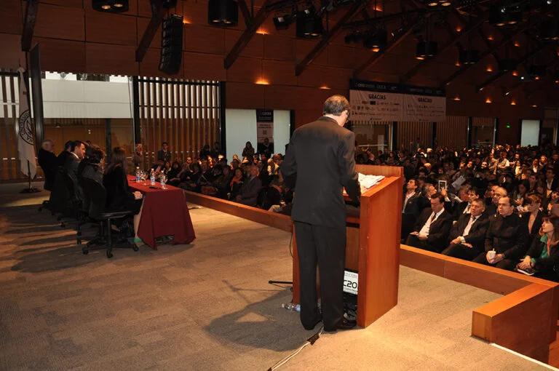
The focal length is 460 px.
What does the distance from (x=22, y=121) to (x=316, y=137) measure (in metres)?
8.36

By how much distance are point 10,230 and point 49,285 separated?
9.92 feet

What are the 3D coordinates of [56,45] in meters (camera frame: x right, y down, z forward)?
(-5.71, -3.58, 11.66)

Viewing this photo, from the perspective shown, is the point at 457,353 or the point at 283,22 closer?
the point at 457,353

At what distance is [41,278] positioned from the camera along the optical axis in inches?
170

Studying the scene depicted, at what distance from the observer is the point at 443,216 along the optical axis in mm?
5285

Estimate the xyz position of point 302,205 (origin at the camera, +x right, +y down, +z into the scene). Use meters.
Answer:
(0.14, 0.13, 2.88)

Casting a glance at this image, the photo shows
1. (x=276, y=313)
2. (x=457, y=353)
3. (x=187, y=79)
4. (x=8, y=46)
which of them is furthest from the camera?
(x=187, y=79)

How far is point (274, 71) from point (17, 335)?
1358 centimetres

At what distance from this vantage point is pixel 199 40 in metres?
13.9

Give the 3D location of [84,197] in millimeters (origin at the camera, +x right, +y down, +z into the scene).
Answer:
(-2419, 149, 5645)

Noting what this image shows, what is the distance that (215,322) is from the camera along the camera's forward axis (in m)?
3.25

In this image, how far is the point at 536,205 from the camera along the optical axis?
4988 mm

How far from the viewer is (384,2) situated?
56.1ft

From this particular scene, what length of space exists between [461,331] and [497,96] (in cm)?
2324

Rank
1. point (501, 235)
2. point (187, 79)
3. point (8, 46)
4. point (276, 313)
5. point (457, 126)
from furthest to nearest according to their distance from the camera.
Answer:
point (457, 126), point (187, 79), point (8, 46), point (501, 235), point (276, 313)

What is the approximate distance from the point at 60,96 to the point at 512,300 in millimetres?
12091

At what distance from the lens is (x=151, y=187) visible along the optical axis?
5.89m

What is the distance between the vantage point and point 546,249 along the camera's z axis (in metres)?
4.34

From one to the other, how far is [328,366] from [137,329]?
1.37 m

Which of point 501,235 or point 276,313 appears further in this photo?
point 501,235

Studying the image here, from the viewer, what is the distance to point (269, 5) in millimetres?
12195

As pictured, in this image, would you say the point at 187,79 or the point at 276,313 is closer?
the point at 276,313
